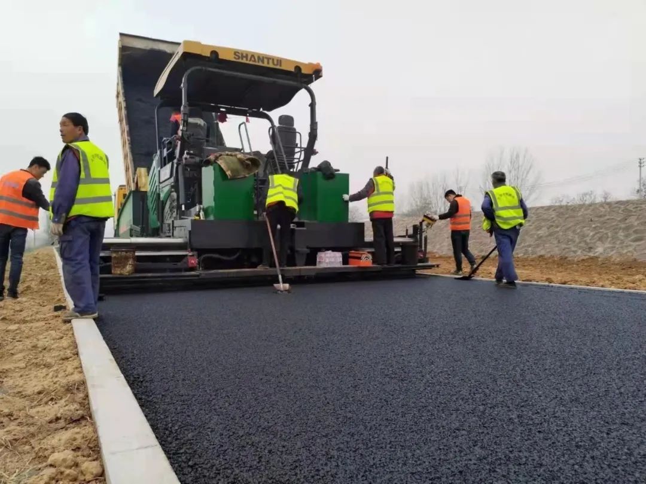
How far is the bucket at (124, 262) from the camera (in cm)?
457.4
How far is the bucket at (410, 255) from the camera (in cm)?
623.0
